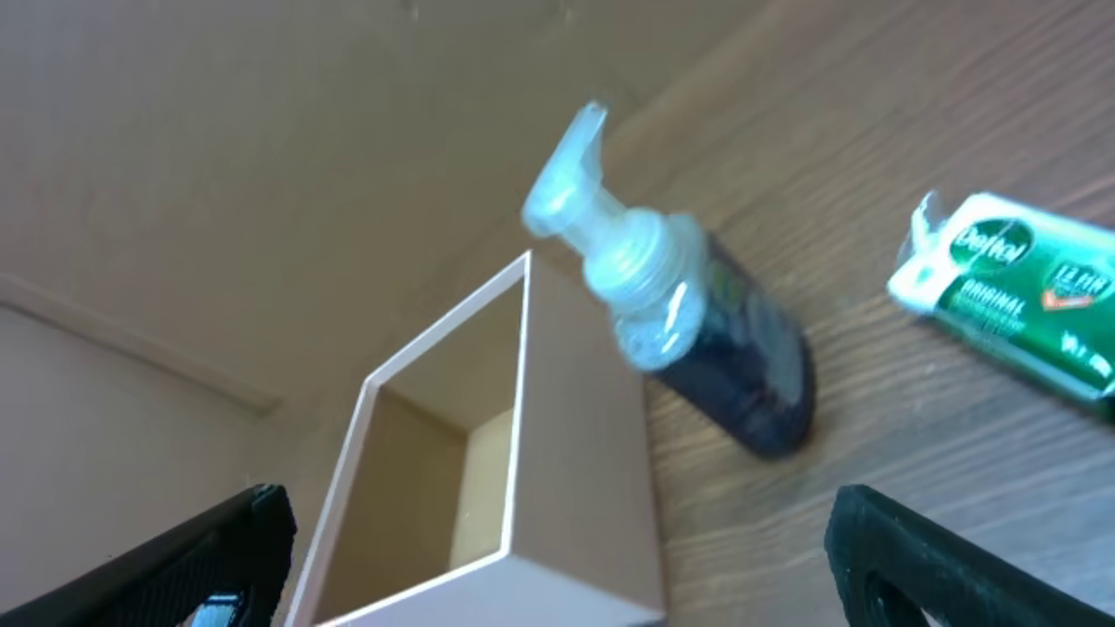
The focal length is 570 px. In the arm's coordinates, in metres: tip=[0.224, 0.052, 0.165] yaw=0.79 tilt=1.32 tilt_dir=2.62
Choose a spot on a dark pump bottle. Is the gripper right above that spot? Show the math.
Dark pump bottle: pixel (699, 323)
Where the gripper would land: below the picture
Gap right in the picture ≈ -0.007 m
Gap up in the picture ≈ 0.114 m
Picture right, in the arm's axes = (cos(yaw), sin(yaw)) = (cos(0.79), sin(0.79)) = (0.704, 0.710)
Picture up, in the arm's axes = (-sin(yaw), cos(yaw)) = (-0.710, 0.704)
Move = gap right × picture right + gap up × picture up = -0.007 × (0.704, 0.710) + 0.114 × (-0.710, 0.704) = (-0.086, 0.075) m
Target = tip + move = (0.224, 0.052) + (-0.086, 0.075) = (0.138, 0.127) m
Length of the move = √((-0.086)² + 0.075²) = 0.114 m
Lined up (within 0.02 m)? 0.114 ≥ 0.02, so no
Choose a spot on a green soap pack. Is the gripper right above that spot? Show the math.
Green soap pack: pixel (1021, 298)
Where the gripper would land: below the picture
Gap right in the picture ≈ 0.089 m
Gap up in the picture ≈ 0.106 m
Picture right, in the arm's axes = (cos(yaw), sin(yaw)) = (cos(0.79), sin(0.79)) = (0.704, 0.710)
Picture up, in the arm's axes = (-sin(yaw), cos(yaw)) = (-0.710, 0.704)
Move = gap right × picture right + gap up × picture up = 0.089 × (0.704, 0.710) + 0.106 × (-0.710, 0.704) = (-0.013, 0.138) m
Target = tip + move = (0.224, 0.052) + (-0.013, 0.138) = (0.211, 0.190) m
Length of the move = √((-0.013)² + 0.138²) = 0.139 m
Lined up (within 0.02 m)? 0.139 ≥ 0.02, so no
